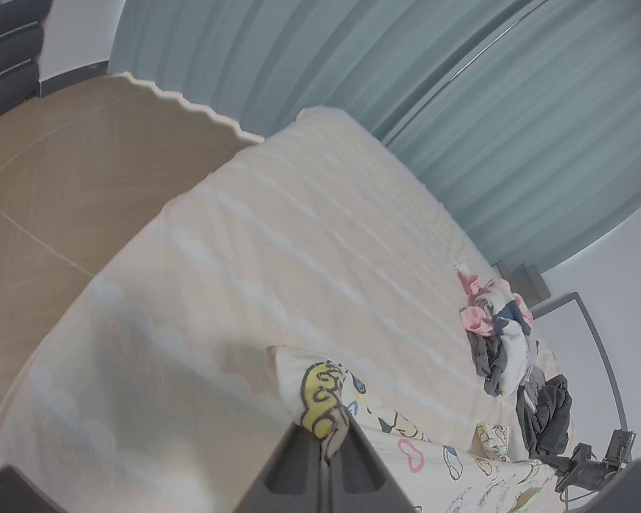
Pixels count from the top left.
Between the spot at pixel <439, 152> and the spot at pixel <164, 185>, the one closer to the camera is the spot at pixel <164, 185>.
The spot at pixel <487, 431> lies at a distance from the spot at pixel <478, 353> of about 16.8 centimetres.
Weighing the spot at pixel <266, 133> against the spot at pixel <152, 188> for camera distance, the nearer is the spot at pixel <152, 188>.
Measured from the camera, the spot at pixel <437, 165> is 113.8 centimetres away.
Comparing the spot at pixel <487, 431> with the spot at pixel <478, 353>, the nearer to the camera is the spot at pixel <487, 431>.
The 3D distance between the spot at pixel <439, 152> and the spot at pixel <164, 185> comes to 126.7 centimetres.
